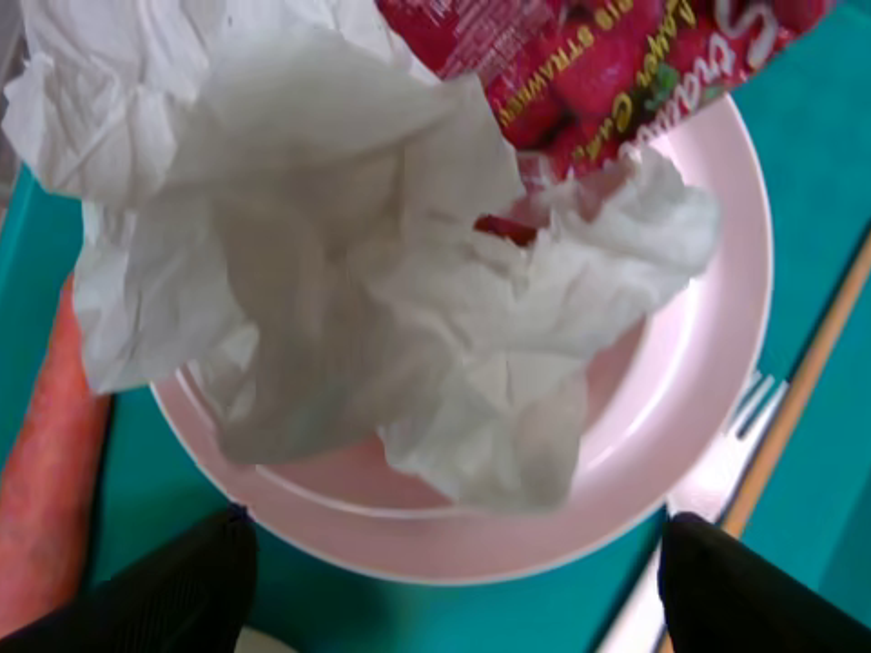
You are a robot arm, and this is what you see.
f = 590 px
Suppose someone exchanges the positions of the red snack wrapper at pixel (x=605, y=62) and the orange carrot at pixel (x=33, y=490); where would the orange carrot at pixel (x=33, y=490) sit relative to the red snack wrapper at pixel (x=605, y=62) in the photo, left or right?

right

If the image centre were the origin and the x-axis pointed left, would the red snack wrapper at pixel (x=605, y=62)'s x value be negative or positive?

negative

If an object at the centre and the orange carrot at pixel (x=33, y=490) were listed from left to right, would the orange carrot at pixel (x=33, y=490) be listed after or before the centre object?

before

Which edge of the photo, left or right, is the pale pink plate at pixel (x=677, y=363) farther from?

left

